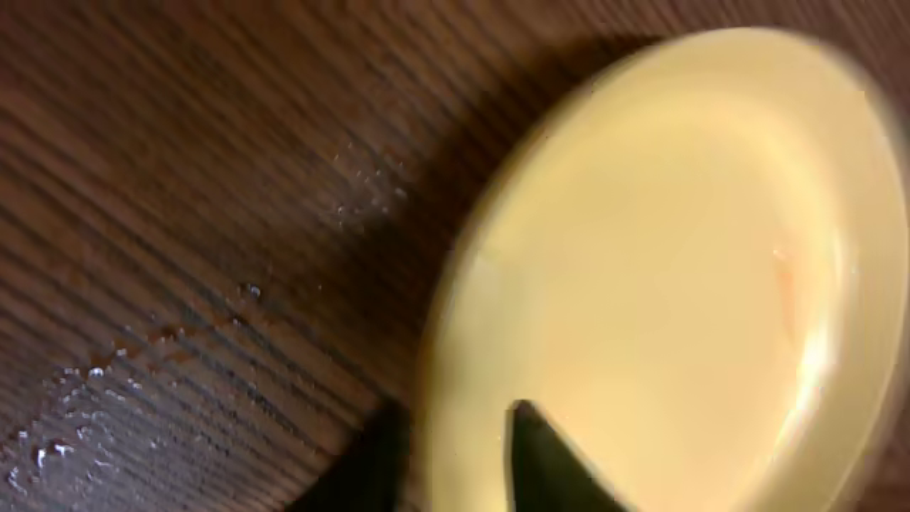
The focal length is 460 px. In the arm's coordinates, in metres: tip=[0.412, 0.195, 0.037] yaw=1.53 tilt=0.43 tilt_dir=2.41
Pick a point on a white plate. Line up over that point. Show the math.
White plate: pixel (671, 299)
Spot straight below the gripper: (408, 348)
Gap right in the image ~ 0.090 m
Gap up in the image ~ 0.013 m
Image right, in the arm's axes = (cos(yaw), sin(yaw)) = (cos(1.53), sin(1.53)) = (0.041, 0.999)
Image up, in the arm's axes = (-sin(yaw), cos(yaw)) = (-0.999, 0.041)
Move = gap right * image right + gap up * image up = 0.090 * (0.041, 0.999) + 0.013 * (-0.999, 0.041) = (-0.009, 0.090) m
Target = tip + move = (0.412, 0.195) + (-0.009, 0.090) = (0.403, 0.285) m
Distance to move = sqrt((-0.009)**2 + 0.090**2) = 0.090 m
Already lined up (within 0.02 m)? 0.090 >= 0.02, so no
